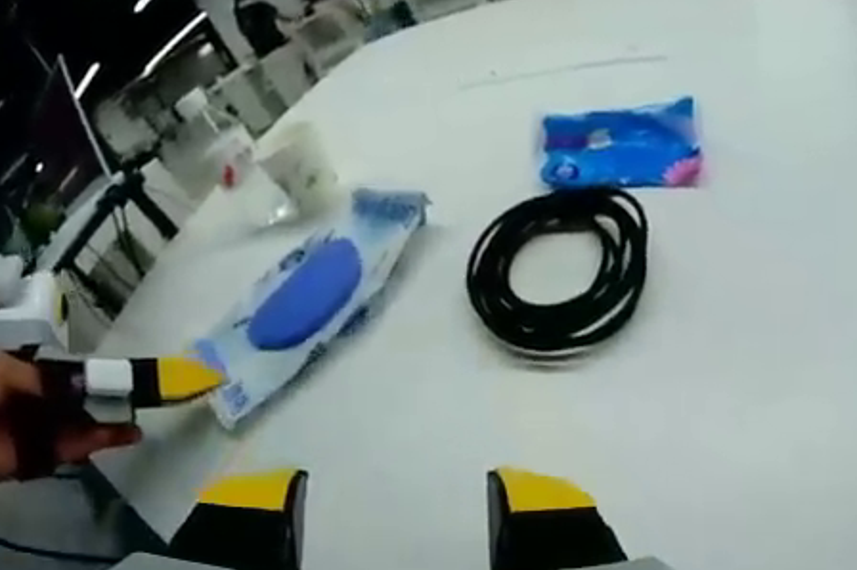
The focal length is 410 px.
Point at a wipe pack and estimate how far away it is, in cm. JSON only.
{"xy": [318, 295], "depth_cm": 29.7}
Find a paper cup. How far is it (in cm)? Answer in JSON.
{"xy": [297, 165], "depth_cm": 37.6}
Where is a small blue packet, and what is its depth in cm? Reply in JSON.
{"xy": [645, 146], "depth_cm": 24.8}
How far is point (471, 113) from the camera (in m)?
0.422
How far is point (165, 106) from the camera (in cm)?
426.9
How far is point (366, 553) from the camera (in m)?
0.164
